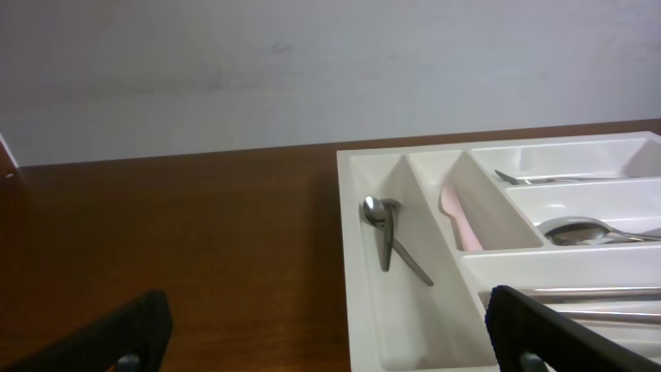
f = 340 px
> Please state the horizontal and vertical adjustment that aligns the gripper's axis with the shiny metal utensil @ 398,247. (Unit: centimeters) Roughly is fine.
7cm right; 14cm down.
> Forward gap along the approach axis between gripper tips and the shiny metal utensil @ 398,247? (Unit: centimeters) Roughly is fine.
22cm.
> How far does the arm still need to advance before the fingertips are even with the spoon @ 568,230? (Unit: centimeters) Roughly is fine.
23cm.
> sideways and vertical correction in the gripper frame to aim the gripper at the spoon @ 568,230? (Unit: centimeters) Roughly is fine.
26cm right; 13cm down.
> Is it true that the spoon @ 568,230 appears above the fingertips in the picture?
Yes.
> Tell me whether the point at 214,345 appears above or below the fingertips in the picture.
Below.
